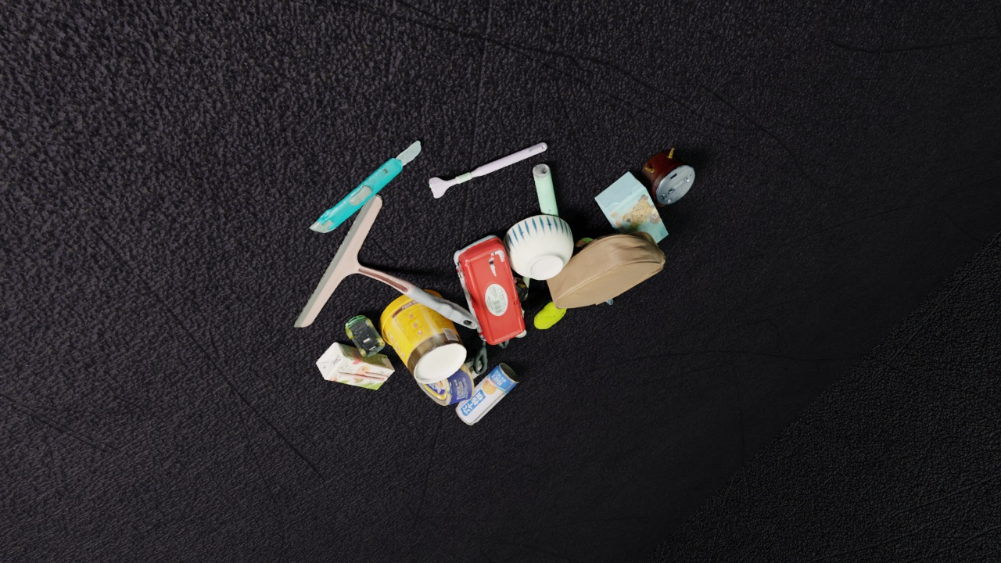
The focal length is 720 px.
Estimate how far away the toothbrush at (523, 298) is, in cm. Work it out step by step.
Edge pixels: (522, 277), (522, 337)
True span parallel to the image plane ~ 10.8 cm
Span in pixels = 337 - 277 = 60 px
Distance from the camera = focal length * true span / span in pixels = 720 * 10.8 / 60 = 129.6 cm
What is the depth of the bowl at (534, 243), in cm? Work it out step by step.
Edge pixels: (504, 244), (574, 244)
True span parallel to the image plane ~ 11.3 cm
Span in pixels = 574 - 504 = 70 px
Distance from the camera = focal length * true span / span in pixels = 720 * 11.3 / 70 = 116.2 cm
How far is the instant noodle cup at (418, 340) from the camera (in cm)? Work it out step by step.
Edge pixels: (394, 299), (453, 374)
True span parallel to the image plane ~ 15.3 cm
Span in pixels = sqrt((453 - 394)**2 + (374 - 299)**2) = 95 px
Distance from the camera = focal length * true span / span in pixels = 720 * 15.3 / 95 = 116.0 cm
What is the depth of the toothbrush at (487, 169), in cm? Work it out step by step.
Edge pixels: (431, 191), (542, 142)
True span parallel to the image plane ~ 17.5 cm
Span in pixels = sqrt((542 - 431)**2 + (191 - 142)**2) = 121 px
Distance from the camera = focal length * true span / span in pixels = 720 * 17.5 / 121 = 104.1 cm
